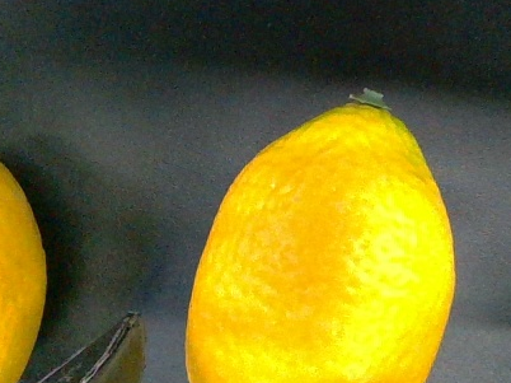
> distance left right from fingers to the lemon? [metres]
left 0.005 m
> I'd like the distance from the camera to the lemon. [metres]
0.093 m
